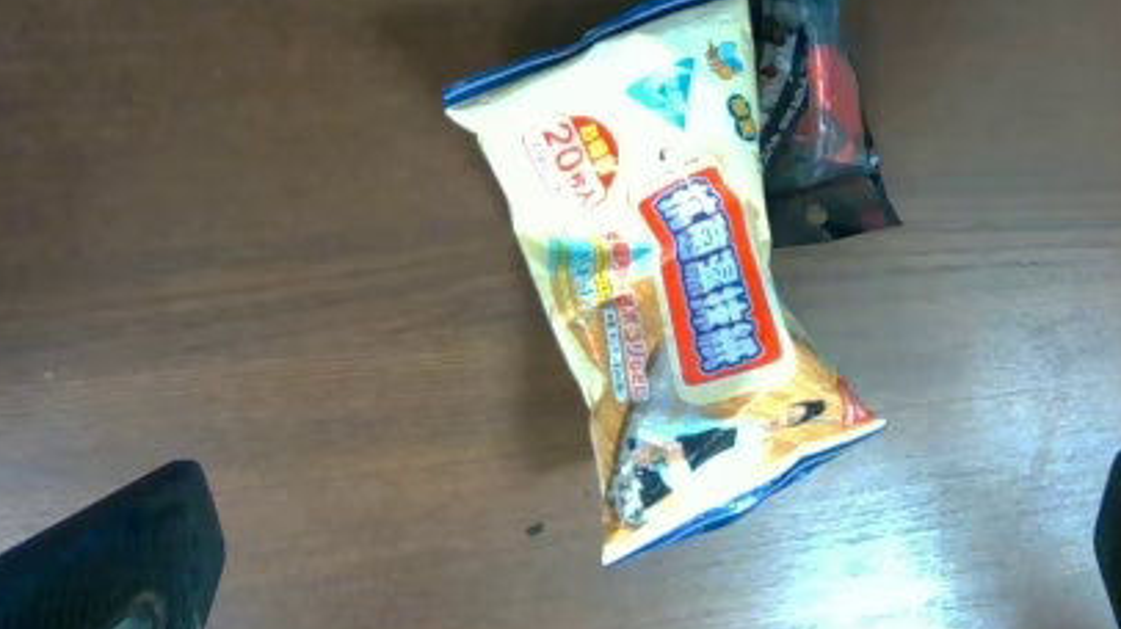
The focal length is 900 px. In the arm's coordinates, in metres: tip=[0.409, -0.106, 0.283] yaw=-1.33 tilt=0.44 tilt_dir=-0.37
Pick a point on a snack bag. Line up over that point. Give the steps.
Snack bag: at (617, 122)
Spot straight below the gripper: (481, 198)
Offset right in the picture ≈ 0.052 m
Offset up in the picture ≈ 0.033 m
Picture right, in the arm's axes = (cos(yaw), sin(yaw)) = (cos(-1.33), sin(-1.33)) = (0.238, -0.971)
Picture up, in the arm's axes = (-sin(yaw), cos(yaw)) = (0.971, 0.238)
Move = offset right * picture right + offset up * picture up = 0.052 * (0.238, -0.971) + 0.033 * (0.971, 0.238) = (0.044, -0.043) m
Goal = tip + move = (0.409, -0.106) + (0.044, -0.043) = (0.453, -0.149) m
Distance to move = sqrt(0.044^2 + (-0.043)^2) = 0.062 m
Lined up before moving (within 0.02 m)? 0.062 >= 0.02, so no
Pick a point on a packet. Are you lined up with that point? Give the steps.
Packet: at (818, 158)
Spot straight below the gripper: (481, 198)
Offset right in the picture ≈ 0.139 m
Offset up in the picture ≈ 0.018 m
Picture right, in the arm's axes = (cos(yaw), sin(yaw)) = (cos(-1.33), sin(-1.33)) = (0.238, -0.971)
Picture up, in the arm's axes = (-sin(yaw), cos(yaw)) = (0.971, 0.238)
Move = offset right * picture right + offset up * picture up = 0.139 * (0.238, -0.971) + 0.018 * (0.971, 0.238) = (0.051, -0.131) m
Goal = tip + move = (0.409, -0.106) + (0.051, -0.131) = (0.460, -0.237) m
Distance to move = sqrt(0.051^2 + (-0.131)^2) = 0.141 m
Lined up (within 0.02 m)? 0.141 >= 0.02, so no
